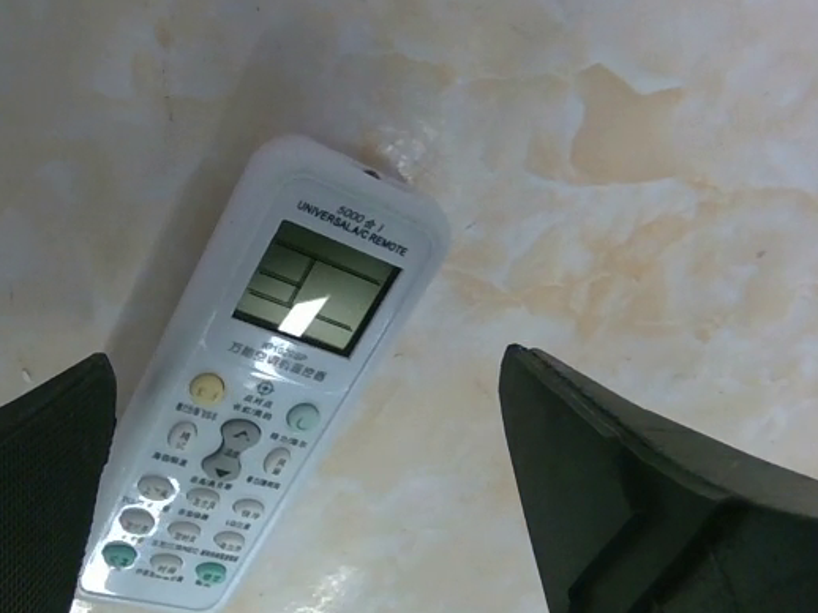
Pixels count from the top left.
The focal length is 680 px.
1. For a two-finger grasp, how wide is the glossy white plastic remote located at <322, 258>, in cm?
Around 4.8 cm across.
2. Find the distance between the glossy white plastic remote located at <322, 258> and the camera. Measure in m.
The glossy white plastic remote located at <322, 258> sits about 0.146 m away.
